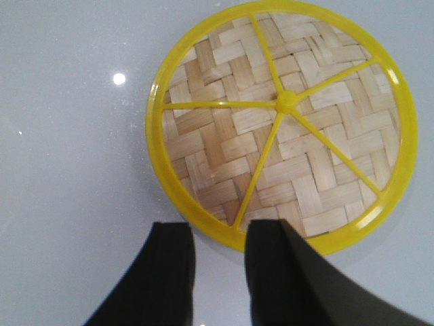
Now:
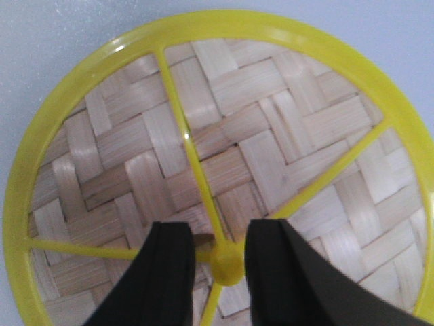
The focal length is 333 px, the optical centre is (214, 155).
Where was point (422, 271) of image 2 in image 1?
[398, 141]
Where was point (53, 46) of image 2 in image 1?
[187, 17]
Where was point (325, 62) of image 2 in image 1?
[340, 28]
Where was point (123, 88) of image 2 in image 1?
[231, 29]
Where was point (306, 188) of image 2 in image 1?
[329, 79]
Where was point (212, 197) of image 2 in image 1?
[278, 77]
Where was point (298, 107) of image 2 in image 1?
[326, 44]
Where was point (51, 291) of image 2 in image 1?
[174, 129]
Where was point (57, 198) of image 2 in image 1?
[187, 79]
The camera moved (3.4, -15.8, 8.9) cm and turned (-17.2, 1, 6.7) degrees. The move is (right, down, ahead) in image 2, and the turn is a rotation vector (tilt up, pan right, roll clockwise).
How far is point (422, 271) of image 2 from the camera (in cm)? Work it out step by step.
Match in image 1: (398, 141)
Lens distortion: small
Corrected for the turn = (398, 141) rotated by (17.2, -1, -6.7) degrees = (394, 14)
Disparity in y = 14 − 271 = -257 px
Pixels from centre = 14 − 155 = -141 px
Depth = (focal length × move down − pixels from centre × move ahead) ÷ disparity = (333 × (-15.8) − (-141) × 8.9) ÷ (-257) = (-5261.4 − (-1254.9)) ÷ (-257) = -4006.5 ÷ (-257) = 15.6 cm
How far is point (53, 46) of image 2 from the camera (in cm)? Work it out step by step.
Match in image 1: (187, 17)
Lens distortion: small
Corrected for the turn = (187, 17) rotated by (17.2, -1, -6.7) degrees = (149, -116)
Disparity in y = -116 − 46 = -162 px
Pixels from centre = -116 − 155 = -271 px
Depth = (focal length × move down − pixels from centre × move ahead) ÷ disparity = (333 × (-15.8) − (-271) × 8.9) ÷ (-162) = (-5261.4 − (-2411.9)) ÷ (-162) = -2849.5 ÷ (-162) = 17.6 cm
